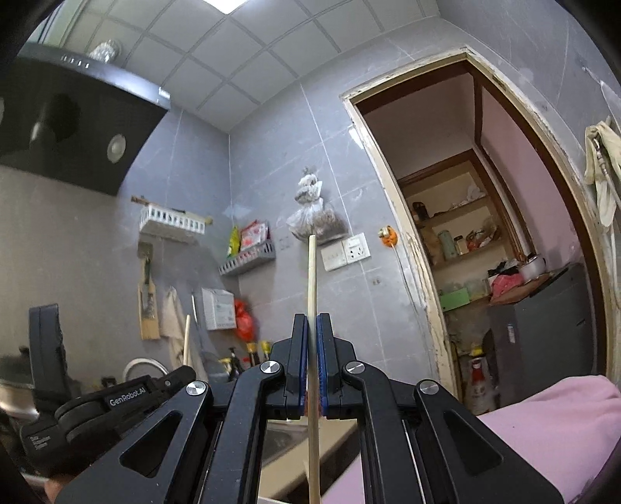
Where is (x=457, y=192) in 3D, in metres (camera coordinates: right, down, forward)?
(1.344, -0.599, 1.778)

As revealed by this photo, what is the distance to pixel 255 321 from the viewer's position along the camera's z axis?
39.32 inches

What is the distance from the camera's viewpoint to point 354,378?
0.243 feet

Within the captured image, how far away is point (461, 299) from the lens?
4.879ft

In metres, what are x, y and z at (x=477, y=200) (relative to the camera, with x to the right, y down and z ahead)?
(1.436, -0.493, 1.606)

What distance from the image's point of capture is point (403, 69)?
0.784 m

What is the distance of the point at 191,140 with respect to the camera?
1.086m

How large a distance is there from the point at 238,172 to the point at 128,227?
71.6cm

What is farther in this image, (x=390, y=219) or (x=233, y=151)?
(x=233, y=151)

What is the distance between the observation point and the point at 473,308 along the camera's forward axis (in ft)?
5.135

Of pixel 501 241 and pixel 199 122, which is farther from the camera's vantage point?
pixel 501 241

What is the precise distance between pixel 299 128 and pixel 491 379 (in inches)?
76.14

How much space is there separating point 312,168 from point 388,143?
4.264ft

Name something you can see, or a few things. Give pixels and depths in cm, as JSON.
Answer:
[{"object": "doorway", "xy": [484, 233], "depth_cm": 158.8}]

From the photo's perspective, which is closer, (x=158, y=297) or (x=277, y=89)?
(x=158, y=297)

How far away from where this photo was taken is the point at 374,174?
80.4 centimetres

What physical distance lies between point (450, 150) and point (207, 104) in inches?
78.15

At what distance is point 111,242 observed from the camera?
61.6 centimetres
